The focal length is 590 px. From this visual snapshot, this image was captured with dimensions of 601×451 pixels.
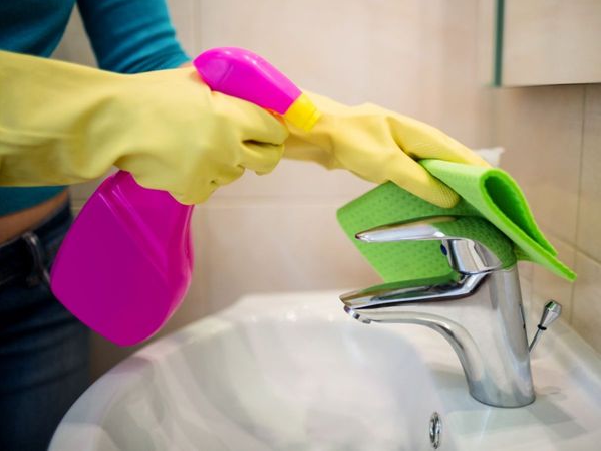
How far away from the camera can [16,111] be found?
0.35m

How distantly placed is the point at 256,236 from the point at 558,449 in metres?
0.45

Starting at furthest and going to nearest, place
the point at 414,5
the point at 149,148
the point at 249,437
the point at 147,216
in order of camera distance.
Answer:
the point at 414,5, the point at 249,437, the point at 147,216, the point at 149,148

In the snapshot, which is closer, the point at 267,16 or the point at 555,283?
the point at 555,283

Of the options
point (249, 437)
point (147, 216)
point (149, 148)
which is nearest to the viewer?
point (149, 148)

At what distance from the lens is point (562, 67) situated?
51cm

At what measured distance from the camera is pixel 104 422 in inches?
18.0

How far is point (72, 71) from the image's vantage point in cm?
36

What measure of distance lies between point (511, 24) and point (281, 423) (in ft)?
1.54

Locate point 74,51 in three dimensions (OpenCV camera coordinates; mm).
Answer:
(-278, -213, 726)

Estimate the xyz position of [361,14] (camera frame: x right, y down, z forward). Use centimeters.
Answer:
(7, -25, 71)

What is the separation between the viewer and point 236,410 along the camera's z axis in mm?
596

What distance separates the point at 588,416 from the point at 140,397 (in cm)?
37

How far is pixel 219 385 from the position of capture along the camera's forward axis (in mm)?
617

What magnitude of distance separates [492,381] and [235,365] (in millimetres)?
281

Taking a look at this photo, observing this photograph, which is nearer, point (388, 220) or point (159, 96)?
point (159, 96)

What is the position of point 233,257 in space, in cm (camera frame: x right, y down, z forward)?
(-9, 4, 77)

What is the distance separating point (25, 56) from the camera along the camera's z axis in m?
0.35

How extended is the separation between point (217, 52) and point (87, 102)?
88mm

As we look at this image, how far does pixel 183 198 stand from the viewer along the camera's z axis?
1.28 ft

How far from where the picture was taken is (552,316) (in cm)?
46

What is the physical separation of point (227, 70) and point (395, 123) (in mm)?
132
